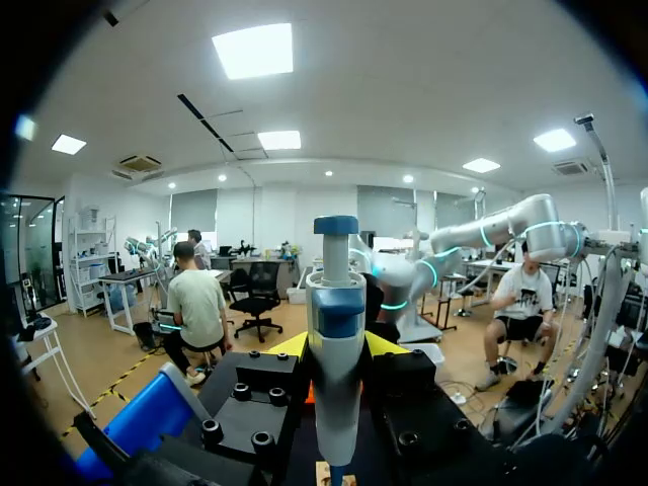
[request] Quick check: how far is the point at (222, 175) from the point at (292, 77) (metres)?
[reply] Roughly 3.18 m.
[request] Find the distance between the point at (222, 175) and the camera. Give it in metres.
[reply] Roughly 3.91 m.
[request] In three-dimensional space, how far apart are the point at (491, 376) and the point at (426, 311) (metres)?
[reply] Roughly 2.01 m.
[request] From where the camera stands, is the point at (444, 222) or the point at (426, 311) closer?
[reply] The point at (426, 311).
